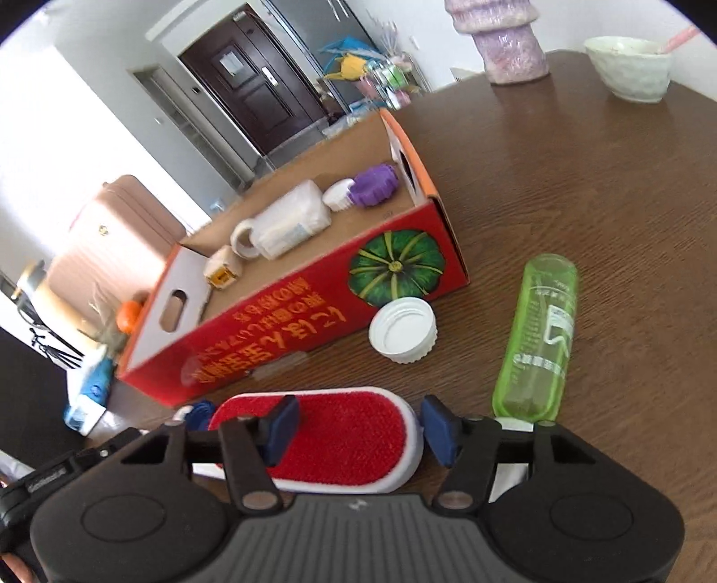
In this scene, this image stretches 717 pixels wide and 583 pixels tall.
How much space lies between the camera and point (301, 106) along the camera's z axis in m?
3.749

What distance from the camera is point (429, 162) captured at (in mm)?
325

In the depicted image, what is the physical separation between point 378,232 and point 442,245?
3.7 centimetres

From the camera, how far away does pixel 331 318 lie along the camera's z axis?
21.6 cm

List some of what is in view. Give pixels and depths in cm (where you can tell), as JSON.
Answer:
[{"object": "tape roll", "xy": [244, 239], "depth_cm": 37.5}, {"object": "white lid", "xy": [403, 329], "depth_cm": 19.1}, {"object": "purple vase", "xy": [506, 40]}, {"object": "green bottle", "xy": [537, 337]}, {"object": "small jar", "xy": [222, 268], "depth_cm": 36.9}, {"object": "pale green bowl", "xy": [630, 67]}]

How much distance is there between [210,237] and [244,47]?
4.484 metres

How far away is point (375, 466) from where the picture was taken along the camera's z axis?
120 millimetres

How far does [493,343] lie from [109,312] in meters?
0.685

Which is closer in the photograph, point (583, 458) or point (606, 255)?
point (583, 458)

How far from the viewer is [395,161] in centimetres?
34.0

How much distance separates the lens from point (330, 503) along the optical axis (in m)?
0.055

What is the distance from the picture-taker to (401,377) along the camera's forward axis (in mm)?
193

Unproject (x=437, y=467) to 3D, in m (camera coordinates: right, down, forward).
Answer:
(0.038, 0.070, 0.151)

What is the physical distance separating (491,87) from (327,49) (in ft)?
7.488

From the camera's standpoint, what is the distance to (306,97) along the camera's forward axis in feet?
12.033

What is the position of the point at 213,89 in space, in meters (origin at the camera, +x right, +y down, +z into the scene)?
(-1.960, -3.125, 3.313)

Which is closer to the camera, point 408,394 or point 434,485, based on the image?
point 434,485

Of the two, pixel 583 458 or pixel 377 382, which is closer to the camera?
pixel 583 458
